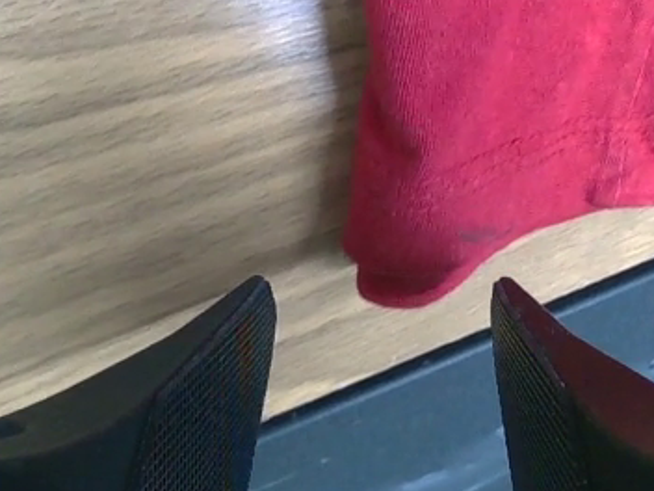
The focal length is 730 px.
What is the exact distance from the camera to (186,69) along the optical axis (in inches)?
5.09

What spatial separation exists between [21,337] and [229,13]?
74mm

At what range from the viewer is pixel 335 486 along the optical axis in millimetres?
214

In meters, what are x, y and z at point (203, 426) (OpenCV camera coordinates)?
(-0.016, 0.024, 0.102)

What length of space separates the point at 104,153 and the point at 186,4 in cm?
3.0

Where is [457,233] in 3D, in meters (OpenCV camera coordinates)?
(0.029, -0.003, 0.156)

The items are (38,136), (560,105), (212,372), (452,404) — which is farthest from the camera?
(452,404)

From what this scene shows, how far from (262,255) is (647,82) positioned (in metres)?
0.097

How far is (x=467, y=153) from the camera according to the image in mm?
145

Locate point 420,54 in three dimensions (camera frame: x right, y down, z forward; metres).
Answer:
(0.017, -0.034, 0.129)

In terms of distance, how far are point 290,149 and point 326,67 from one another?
0.059ft

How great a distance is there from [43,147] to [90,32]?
2.2cm

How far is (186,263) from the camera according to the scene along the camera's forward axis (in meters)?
0.152

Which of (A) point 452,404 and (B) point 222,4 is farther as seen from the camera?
(A) point 452,404

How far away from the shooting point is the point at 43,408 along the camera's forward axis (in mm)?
89

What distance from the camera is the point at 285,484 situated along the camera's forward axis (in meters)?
0.205

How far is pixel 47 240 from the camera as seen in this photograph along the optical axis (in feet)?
0.454

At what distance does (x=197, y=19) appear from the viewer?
125mm

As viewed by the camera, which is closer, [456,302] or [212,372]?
[212,372]

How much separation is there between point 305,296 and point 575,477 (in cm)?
10.4

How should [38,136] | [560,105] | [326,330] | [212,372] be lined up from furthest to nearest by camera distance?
[326,330], [560,105], [38,136], [212,372]

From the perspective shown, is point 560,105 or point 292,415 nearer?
point 560,105

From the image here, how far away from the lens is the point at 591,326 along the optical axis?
0.727 feet
